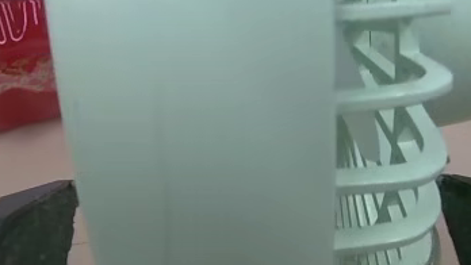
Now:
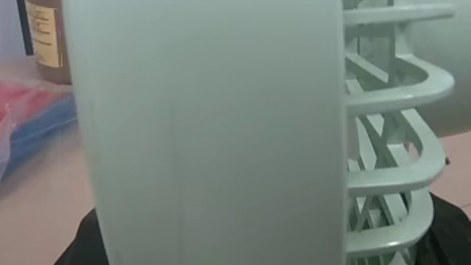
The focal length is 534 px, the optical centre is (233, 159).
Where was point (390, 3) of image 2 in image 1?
moved
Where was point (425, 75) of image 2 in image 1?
on the gripper
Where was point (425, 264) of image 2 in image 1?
on the gripper
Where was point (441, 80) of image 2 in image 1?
on the gripper
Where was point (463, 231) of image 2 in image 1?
on the gripper
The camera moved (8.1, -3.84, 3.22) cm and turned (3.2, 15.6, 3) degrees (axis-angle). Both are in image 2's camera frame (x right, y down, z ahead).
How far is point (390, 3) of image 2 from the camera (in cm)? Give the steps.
Same point in image 1: it moved, so can't triangulate
Estimated depth ~ 7.2 cm
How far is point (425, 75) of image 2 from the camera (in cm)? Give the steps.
Same point in image 1: it moves with the camera, so can't triangulate
Estimated depth ~ 6.9 cm
